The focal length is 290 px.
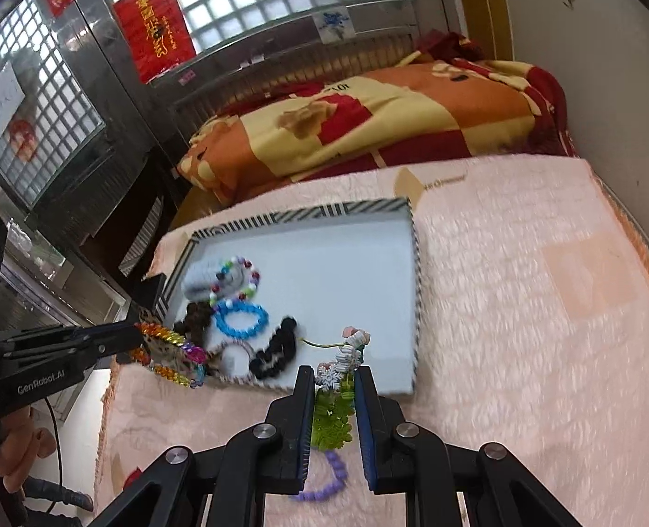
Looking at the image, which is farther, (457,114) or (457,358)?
(457,114)

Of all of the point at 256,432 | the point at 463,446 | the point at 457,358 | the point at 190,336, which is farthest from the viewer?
the point at 190,336

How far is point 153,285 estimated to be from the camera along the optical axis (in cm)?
41.9

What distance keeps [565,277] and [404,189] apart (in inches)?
9.40

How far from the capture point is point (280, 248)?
0.381 metres

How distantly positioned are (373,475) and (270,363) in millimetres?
227

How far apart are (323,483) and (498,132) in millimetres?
487

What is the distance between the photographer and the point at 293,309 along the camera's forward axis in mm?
312

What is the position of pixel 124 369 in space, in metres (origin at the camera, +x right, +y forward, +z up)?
(-0.303, 0.334, -0.148)

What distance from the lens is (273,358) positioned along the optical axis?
0.274 m

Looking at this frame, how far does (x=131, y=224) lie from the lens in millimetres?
535

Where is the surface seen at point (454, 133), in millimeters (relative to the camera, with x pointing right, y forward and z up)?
(181, 350, 190)

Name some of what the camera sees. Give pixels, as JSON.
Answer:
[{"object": "flower bead bracelet", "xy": [333, 421]}]

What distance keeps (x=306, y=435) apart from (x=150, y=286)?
17.90 inches

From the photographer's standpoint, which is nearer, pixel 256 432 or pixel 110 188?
pixel 256 432

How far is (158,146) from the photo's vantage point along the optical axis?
2.183 ft

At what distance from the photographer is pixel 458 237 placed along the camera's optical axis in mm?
314

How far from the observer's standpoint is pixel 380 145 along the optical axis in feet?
1.308
